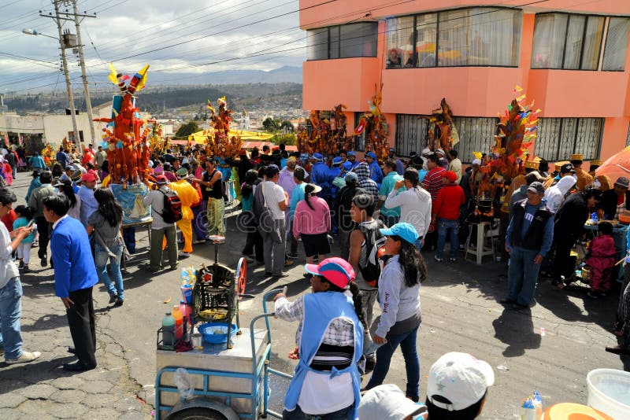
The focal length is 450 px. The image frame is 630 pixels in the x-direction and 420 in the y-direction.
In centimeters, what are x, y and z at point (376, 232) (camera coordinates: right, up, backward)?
(70, -26, -511)

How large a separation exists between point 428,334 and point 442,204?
3274mm

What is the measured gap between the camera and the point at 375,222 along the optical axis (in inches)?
205

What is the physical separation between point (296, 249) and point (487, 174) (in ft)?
13.4

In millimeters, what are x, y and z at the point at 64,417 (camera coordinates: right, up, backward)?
(-2434, -2014, -4348)

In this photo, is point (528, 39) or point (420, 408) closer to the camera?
point (420, 408)

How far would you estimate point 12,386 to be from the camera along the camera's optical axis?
15.8 feet

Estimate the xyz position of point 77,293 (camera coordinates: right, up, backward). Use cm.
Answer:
(-262, -92, -494)

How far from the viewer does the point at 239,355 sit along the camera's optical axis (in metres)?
3.59

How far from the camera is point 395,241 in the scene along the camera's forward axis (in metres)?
4.12

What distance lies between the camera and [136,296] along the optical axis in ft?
23.7

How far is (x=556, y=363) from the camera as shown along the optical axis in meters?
5.32

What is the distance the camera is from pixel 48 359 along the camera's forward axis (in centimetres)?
537

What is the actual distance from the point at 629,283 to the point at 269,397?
4645 mm

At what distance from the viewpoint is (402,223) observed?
4156 mm

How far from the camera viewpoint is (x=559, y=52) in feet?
42.9

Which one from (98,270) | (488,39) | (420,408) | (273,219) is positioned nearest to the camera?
(420,408)

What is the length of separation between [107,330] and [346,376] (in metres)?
4.21

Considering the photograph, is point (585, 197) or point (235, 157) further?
point (235, 157)

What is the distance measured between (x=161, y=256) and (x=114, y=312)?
189cm

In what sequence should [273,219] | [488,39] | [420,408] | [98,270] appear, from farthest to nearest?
[488,39] > [273,219] > [98,270] > [420,408]

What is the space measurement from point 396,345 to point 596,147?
43.2 ft

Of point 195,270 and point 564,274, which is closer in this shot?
point 195,270
